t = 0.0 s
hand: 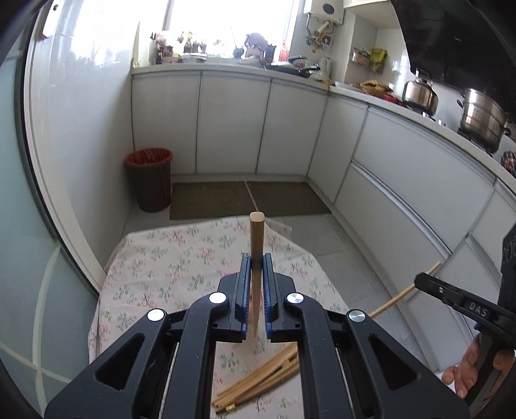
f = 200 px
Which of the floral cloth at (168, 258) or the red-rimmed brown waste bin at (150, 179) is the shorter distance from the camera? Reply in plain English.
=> I'd say the floral cloth.
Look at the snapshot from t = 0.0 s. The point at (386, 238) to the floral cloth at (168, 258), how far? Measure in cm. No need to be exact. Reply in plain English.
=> I get 89 centimeters.
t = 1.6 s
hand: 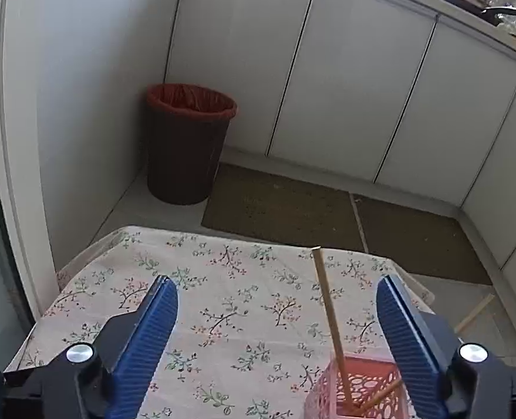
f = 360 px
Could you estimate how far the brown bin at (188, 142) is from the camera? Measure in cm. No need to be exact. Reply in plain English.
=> Approximately 93 centimeters.
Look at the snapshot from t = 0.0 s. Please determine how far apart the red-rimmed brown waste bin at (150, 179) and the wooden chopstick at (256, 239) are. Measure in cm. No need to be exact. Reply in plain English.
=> Looks like 94 centimeters.
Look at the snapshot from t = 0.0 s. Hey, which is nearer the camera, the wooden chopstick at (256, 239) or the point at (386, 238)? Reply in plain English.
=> Pretty sure it's the wooden chopstick at (256, 239).
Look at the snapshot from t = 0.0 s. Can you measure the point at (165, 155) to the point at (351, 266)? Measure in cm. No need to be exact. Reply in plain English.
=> Around 115 centimeters, point to point.
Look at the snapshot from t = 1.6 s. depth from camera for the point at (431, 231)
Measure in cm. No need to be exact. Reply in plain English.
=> Approximately 124 centimeters.
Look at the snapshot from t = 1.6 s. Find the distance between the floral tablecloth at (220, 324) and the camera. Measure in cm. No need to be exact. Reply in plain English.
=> 44 centimeters, roughly.
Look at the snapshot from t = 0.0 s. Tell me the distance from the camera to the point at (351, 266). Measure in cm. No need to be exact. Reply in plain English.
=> The camera is 90 centimeters from the point at (351, 266).
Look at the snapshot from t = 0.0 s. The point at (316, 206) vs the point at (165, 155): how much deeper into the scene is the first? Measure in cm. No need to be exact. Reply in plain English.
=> The point at (316, 206) sits 31 centimeters further back.
